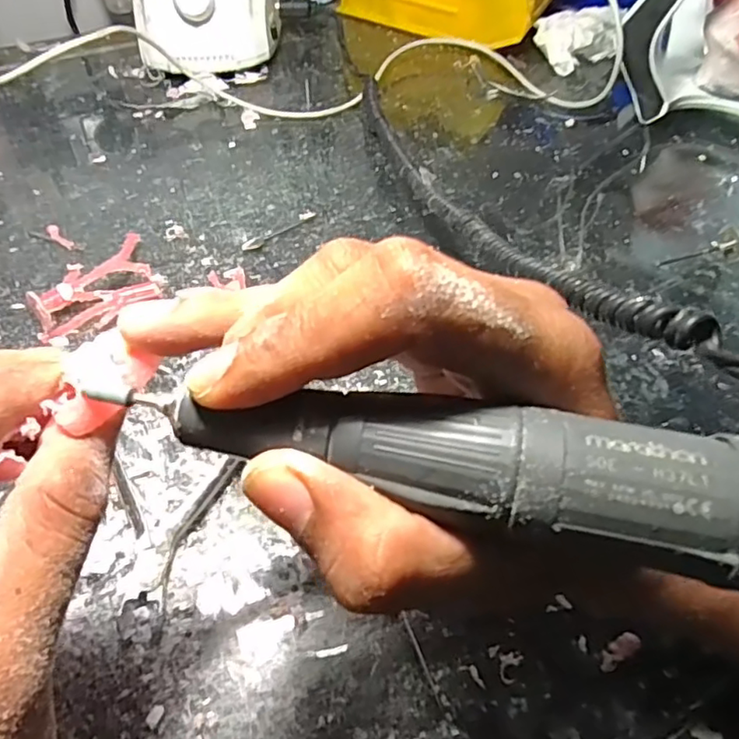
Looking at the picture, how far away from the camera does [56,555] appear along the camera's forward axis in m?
0.13

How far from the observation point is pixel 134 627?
22.7 centimetres

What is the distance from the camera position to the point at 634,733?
22.4 centimetres

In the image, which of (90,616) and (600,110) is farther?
(600,110)

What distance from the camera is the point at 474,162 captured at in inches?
16.47

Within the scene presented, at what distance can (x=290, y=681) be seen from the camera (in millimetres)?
224

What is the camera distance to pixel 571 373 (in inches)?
5.14

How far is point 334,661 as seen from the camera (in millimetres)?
228

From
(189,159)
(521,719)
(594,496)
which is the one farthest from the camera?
(189,159)

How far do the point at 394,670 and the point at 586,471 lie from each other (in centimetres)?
14.7

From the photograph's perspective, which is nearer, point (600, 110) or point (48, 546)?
point (48, 546)

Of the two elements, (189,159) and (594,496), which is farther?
(189,159)

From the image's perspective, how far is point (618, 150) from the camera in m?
0.43

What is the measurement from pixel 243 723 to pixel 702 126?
0.50 m

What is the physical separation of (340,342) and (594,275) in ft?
0.93

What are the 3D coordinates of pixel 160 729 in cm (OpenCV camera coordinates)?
(-7.0, 11.9, 21.2)

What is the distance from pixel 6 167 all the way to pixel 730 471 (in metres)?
0.43

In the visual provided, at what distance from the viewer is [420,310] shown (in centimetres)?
11.0

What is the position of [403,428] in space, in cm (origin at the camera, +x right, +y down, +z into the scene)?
(0.7, 1.1, 12.3)

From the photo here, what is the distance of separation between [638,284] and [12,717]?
34.5 centimetres

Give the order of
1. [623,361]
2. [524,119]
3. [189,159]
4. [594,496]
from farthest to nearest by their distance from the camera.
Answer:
[524,119] → [189,159] → [623,361] → [594,496]

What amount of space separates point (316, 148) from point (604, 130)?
0.22m

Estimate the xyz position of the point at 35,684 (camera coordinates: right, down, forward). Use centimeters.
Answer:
(-6.6, 6.2, 12.4)
